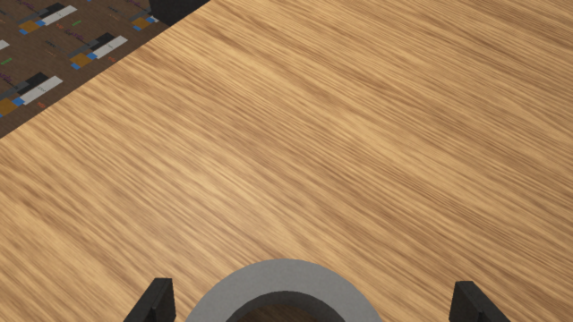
[request] Work out how far the gripper fingertips are from the surface at (479, 279).
[reply] It's 0.169 meters.
[request] Shift the hand to face the surface at (159, 166): how much over and up or down?
[reply] 0.109 meters to the left and 0.010 meters up, then it's aligned.
[request] how much to nudge the hand left or right for the surface at (526, 183)
[reply] That's 0.196 meters to the right.
[request] how far forward must the claw go to be level with the surface at (526, 183)
[reply] Around 0.159 meters to go.
